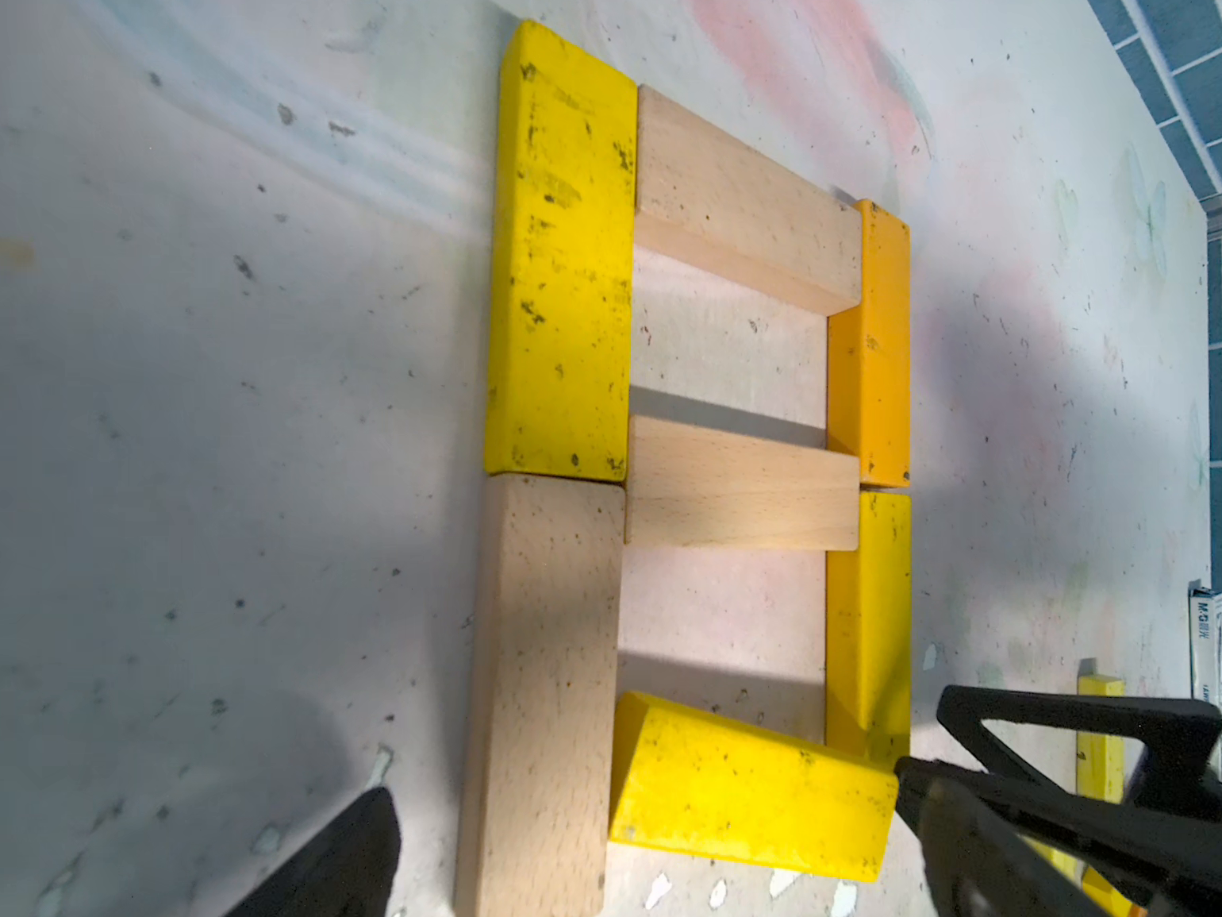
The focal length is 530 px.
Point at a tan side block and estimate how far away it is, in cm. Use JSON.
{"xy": [552, 522], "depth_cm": 11.3}
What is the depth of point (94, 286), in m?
0.084
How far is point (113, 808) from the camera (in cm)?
8.4
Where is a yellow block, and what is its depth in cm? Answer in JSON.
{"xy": [562, 234], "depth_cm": 11.7}
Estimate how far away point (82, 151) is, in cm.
8.4
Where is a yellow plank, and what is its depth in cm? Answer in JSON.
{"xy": [870, 572], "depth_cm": 17.8}
